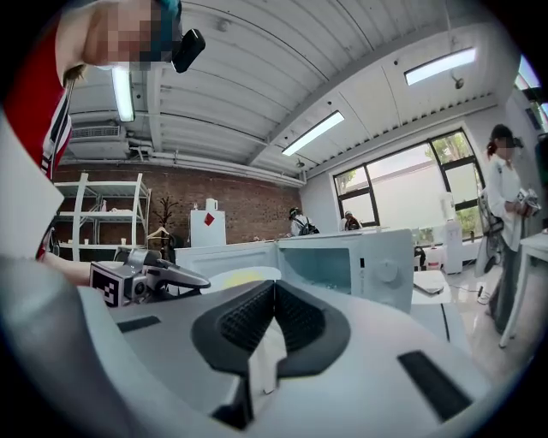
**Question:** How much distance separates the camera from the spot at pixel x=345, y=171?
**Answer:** 2.956 m

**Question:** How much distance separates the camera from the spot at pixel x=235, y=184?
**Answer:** 2.742 m

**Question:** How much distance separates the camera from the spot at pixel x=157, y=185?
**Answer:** 1.821 m

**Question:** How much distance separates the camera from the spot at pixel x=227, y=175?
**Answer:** 2.652 m

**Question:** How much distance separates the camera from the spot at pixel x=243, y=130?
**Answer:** 1.902 m

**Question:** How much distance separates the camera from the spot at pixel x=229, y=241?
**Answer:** 2.442 m

